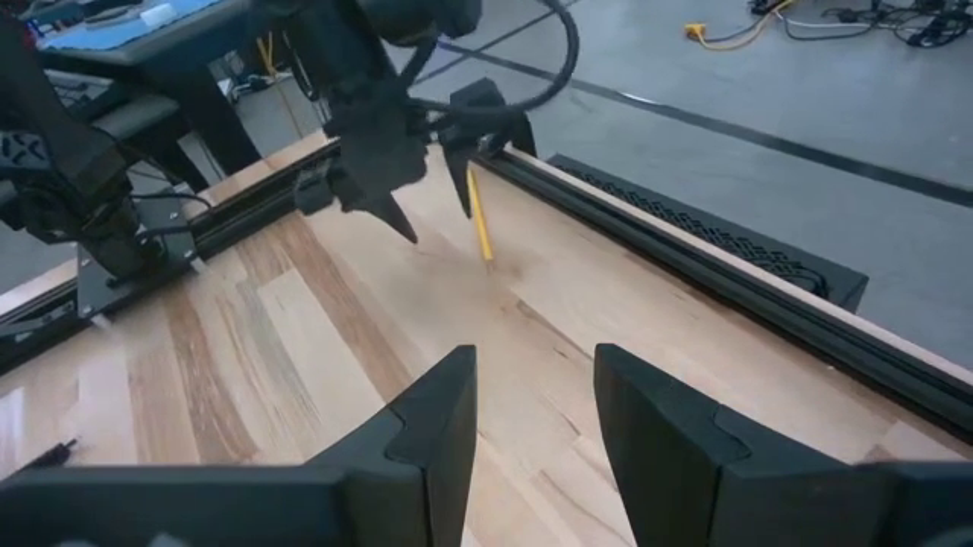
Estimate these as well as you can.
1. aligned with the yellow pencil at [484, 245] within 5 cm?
no
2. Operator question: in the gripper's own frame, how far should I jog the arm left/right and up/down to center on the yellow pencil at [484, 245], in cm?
1.4 left / 7.7 down
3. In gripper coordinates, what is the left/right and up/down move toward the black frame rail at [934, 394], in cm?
22.9 right / 9.6 down
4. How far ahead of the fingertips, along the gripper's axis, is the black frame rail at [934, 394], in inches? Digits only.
5.1
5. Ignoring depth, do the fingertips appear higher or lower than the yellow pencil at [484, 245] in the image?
lower
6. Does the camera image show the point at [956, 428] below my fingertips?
yes
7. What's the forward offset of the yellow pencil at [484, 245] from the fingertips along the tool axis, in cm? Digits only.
33.8
